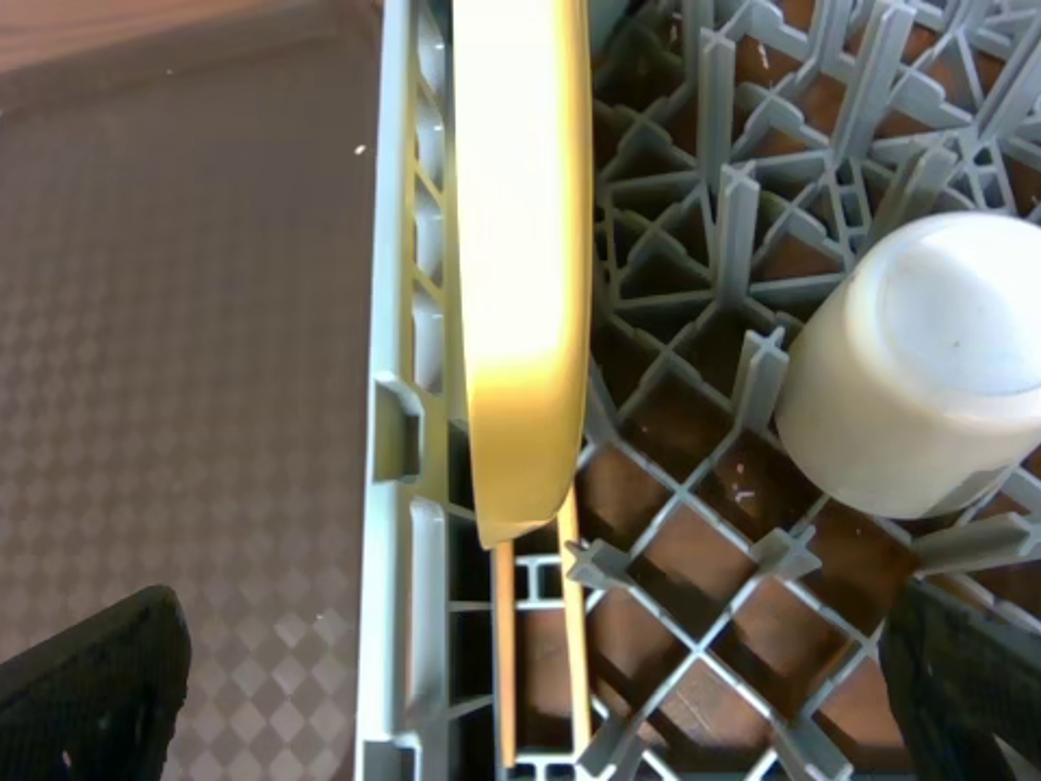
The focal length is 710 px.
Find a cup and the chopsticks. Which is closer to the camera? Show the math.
Cup: pixel (940, 356), depth: about 16.4 cm
Chopsticks: pixel (506, 649), depth: about 25.4 cm
Compare the depths: 16.4 < 25.4
Closer: cup
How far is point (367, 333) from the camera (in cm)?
32.6
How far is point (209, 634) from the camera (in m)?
0.301
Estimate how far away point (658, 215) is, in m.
0.308
